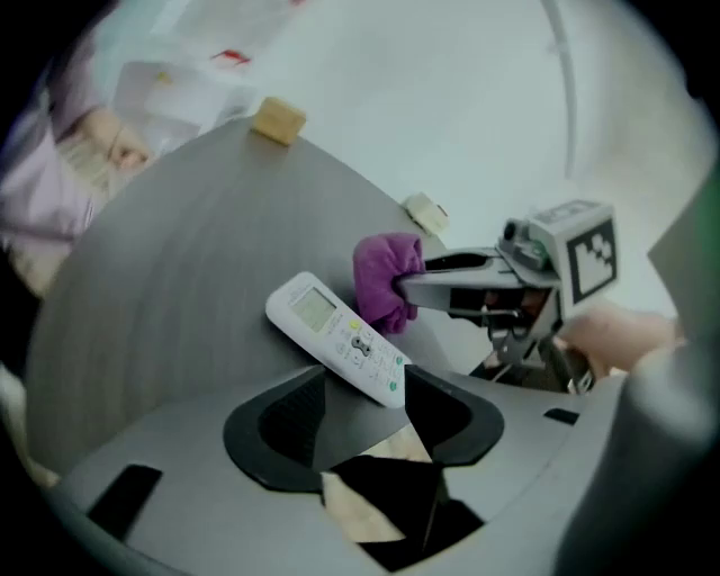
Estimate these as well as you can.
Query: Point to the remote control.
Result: (334, 336)
